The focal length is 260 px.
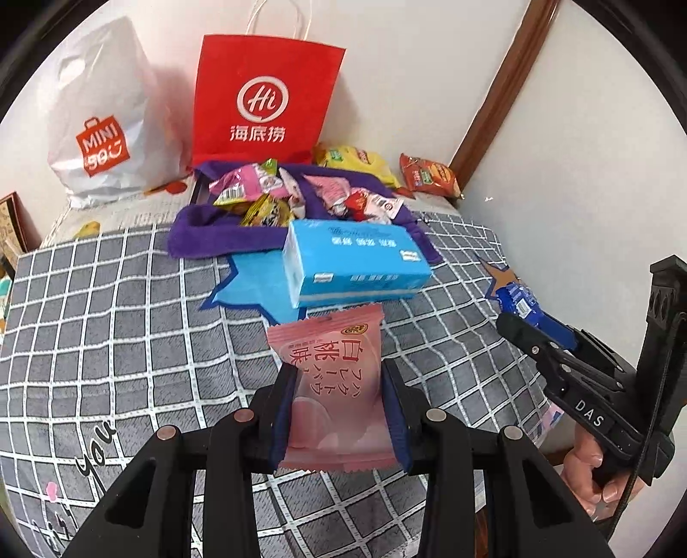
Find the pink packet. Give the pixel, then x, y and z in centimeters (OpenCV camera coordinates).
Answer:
[331,386], at (-0.3, 3.6, 10.3)

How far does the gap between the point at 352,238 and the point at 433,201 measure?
0.414 metres

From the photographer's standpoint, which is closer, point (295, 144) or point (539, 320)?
point (539, 320)

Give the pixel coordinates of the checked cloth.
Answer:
(107, 301)

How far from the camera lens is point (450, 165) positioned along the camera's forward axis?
0.686 m

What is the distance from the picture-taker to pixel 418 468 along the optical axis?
6.1 cm

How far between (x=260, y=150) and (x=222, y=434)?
0.462 m

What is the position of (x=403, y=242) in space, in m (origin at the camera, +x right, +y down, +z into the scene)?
(0.078, -0.068, 0.311)

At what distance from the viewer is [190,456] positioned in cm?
6.0

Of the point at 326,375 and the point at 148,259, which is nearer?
the point at 326,375

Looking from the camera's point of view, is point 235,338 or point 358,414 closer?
point 358,414

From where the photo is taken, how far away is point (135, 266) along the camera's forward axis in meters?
0.243

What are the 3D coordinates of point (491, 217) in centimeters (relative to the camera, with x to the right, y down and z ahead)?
(43.0, -22.8, 63.3)

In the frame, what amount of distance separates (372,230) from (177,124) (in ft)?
1.291

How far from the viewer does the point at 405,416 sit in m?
0.075

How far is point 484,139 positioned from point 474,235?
0.330m

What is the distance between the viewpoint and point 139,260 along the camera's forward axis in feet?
0.817

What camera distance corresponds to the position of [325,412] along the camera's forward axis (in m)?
0.097

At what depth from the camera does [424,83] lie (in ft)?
1.487
